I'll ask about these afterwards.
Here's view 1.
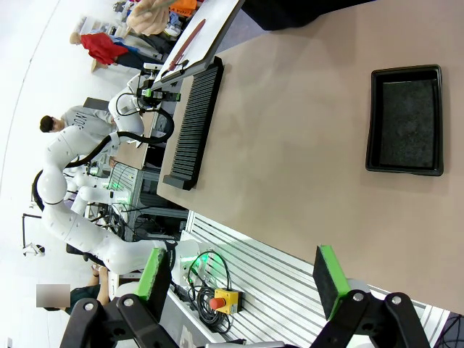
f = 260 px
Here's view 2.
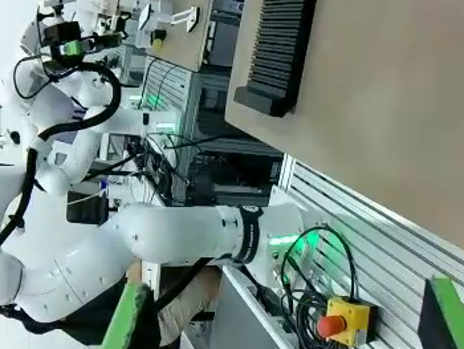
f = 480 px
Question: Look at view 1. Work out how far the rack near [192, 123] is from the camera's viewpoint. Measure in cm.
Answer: 93.0

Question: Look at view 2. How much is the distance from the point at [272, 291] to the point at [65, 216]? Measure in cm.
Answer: 416.8

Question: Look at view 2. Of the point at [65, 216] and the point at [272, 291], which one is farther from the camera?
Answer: point at [65, 216]

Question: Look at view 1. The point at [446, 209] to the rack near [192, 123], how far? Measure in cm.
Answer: 82.7

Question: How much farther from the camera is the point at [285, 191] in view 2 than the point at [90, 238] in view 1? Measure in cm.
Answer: 38.7

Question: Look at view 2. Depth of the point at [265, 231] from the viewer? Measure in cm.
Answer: 101.7

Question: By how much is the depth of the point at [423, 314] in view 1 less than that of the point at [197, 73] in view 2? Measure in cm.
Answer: 159.4

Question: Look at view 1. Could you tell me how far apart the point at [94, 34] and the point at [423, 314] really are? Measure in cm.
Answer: 367.3

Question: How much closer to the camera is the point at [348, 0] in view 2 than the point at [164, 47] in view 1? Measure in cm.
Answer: 264.3

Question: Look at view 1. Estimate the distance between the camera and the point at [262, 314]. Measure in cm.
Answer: 73.9

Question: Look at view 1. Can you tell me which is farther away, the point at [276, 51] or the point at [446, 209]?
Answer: point at [276, 51]

